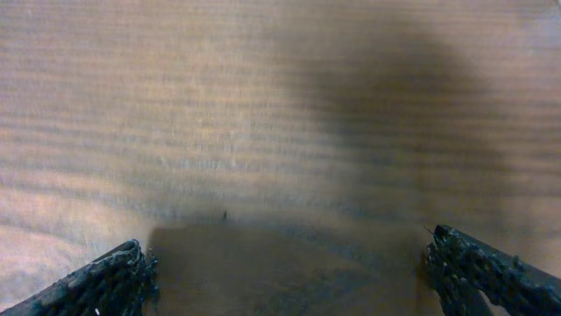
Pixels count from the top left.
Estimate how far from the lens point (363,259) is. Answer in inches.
4.0
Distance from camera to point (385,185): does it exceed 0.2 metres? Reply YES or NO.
NO.
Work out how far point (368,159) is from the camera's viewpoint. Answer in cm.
11.1
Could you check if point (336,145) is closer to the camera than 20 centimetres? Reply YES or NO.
YES.
